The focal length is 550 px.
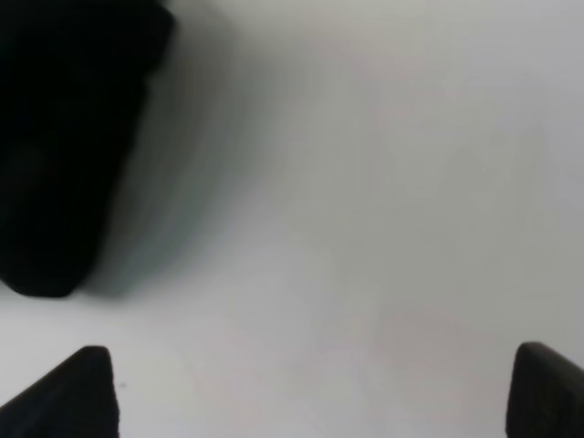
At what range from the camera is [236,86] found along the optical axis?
0.237 m

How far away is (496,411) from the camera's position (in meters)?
0.196

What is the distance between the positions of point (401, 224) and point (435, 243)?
14 mm

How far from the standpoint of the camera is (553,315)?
0.192 m

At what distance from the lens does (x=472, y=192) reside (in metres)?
0.203

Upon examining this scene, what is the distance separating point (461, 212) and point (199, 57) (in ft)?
0.422

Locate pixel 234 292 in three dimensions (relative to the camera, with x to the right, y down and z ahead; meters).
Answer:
(-0.025, 0.030, 0.232)

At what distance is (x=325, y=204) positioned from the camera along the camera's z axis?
221 mm

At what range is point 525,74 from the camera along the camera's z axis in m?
0.201

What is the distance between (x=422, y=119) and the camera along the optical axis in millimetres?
211

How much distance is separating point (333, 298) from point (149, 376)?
0.090 metres

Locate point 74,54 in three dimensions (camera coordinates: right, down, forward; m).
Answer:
(-0.083, -0.063, 0.213)

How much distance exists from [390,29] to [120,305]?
16.3 cm

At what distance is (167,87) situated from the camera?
0.247 meters

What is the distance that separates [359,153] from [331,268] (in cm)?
4.7

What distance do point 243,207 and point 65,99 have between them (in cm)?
8.0

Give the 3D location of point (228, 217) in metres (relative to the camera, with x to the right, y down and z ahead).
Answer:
(-0.028, -0.001, 0.235)

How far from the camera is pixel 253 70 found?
0.235 meters
